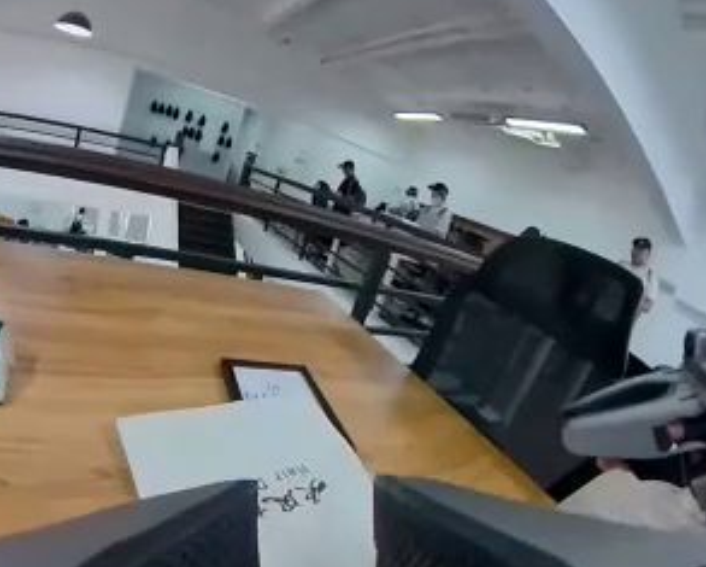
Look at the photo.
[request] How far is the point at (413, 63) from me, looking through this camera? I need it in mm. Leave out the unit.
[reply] 5377
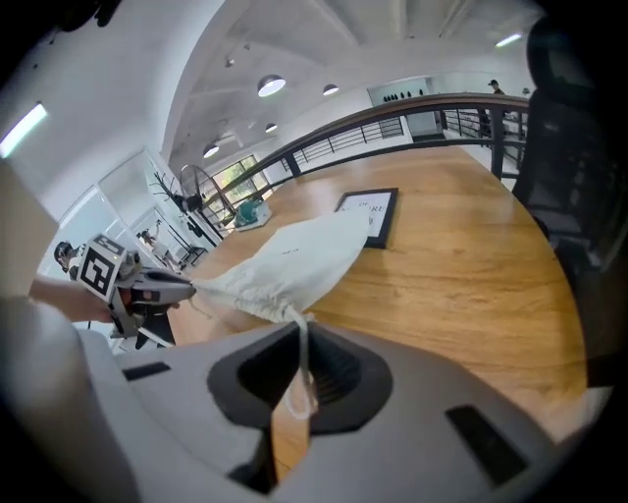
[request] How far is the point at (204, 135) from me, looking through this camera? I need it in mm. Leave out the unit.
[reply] 3769
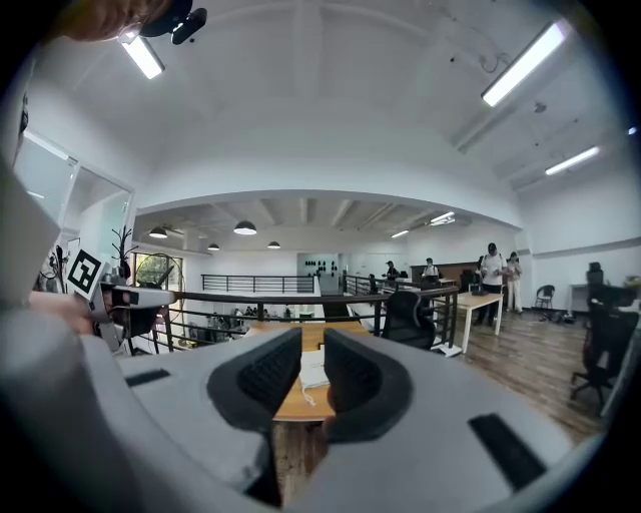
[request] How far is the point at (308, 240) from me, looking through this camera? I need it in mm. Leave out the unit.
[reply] 7317
